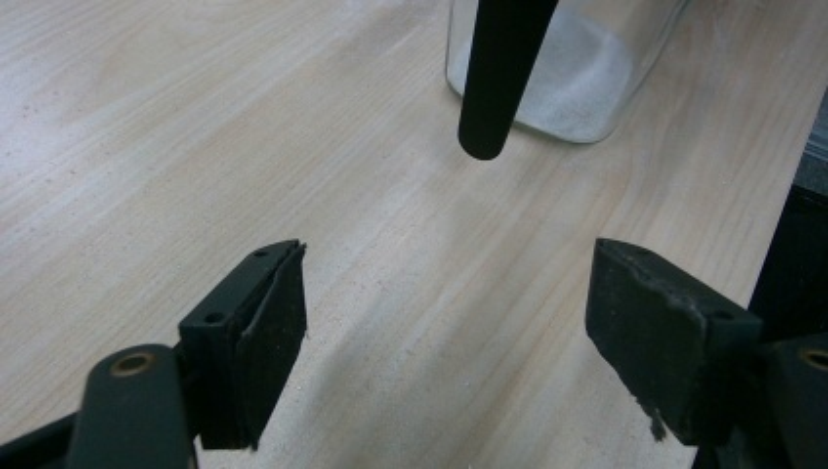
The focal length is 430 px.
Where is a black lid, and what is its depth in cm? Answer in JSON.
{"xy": [498, 73], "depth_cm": 11.3}
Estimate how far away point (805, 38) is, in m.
0.203
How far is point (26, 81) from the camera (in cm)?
17.9
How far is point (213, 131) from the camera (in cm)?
16.7
